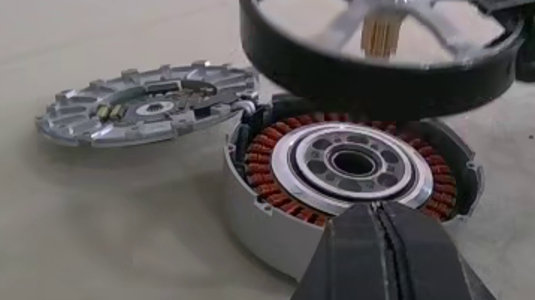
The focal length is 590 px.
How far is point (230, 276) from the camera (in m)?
0.18
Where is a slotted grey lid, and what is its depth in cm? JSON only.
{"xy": [145, 103], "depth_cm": 23.0}
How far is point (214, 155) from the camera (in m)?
0.22
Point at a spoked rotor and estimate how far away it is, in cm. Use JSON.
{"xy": [378, 27], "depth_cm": 16.4}
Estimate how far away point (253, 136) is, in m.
0.20
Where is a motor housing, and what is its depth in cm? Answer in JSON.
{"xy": [345, 182], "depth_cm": 18.4}
